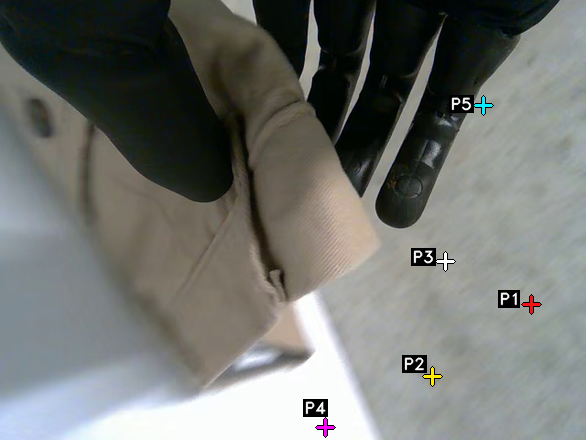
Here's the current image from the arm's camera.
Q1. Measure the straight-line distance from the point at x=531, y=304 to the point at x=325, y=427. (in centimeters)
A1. 31.2 cm.

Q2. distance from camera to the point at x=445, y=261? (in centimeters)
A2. 51.1 cm.

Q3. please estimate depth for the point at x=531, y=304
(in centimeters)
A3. 47.3 cm.

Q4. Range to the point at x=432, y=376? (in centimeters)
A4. 50.0 cm.

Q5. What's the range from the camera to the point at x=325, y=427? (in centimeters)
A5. 42.0 cm.

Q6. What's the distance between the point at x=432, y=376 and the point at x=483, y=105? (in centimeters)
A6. 39.3 cm.

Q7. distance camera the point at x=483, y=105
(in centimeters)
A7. 51.7 cm.

